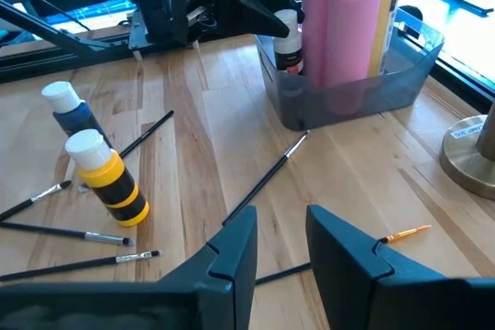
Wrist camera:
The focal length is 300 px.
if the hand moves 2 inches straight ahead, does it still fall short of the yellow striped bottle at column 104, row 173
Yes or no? Yes
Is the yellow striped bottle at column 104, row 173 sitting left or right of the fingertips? Left
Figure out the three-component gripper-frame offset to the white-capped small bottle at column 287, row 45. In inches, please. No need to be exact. 1 inch right, 3 inches up, 10 inches forward
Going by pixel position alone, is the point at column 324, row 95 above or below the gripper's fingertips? Above
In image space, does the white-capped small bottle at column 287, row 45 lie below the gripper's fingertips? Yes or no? No
